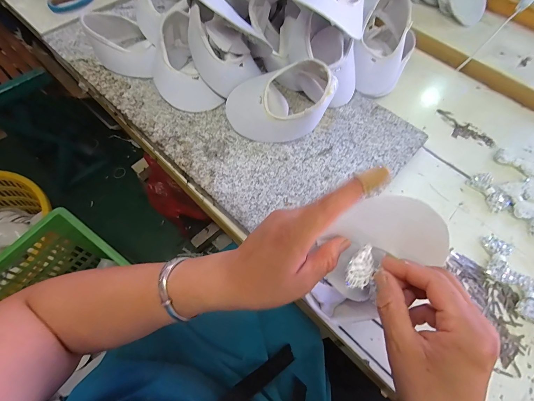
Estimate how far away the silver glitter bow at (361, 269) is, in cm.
22.9
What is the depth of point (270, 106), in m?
0.338
